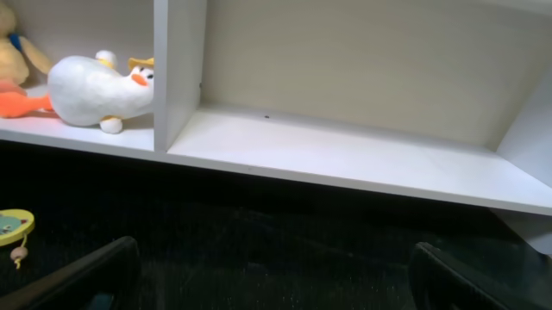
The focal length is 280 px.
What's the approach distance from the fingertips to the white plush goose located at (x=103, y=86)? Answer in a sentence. In the pointing direction, the distance still to close between the jaws and the white plush goose located at (x=103, y=86) is 9.0 in.
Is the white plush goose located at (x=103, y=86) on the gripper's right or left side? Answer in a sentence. To grasp the white plush goose located at (x=103, y=86), the jaws have to slide left.
